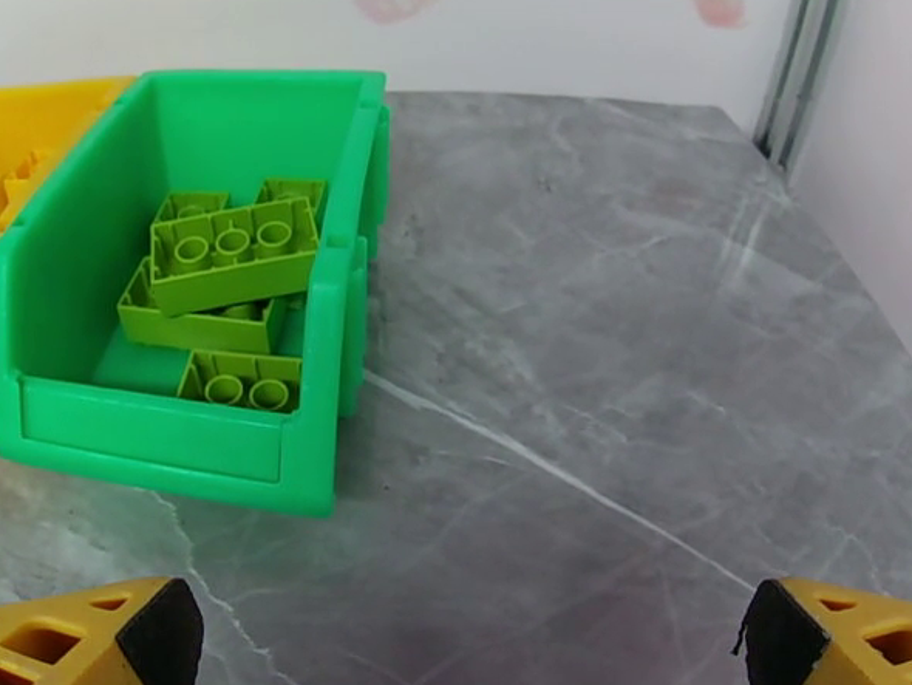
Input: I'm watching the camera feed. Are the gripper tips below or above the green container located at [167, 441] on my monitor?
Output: In the photo, the gripper tips are below the green container located at [167, 441].
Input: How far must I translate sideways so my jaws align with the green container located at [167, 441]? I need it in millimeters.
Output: Probably 89 millimeters left.
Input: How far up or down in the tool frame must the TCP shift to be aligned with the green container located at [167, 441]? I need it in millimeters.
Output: The gripper should go 29 millimeters down.
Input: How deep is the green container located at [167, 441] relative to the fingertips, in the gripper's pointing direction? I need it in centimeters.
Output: Still 7.7 centimeters.
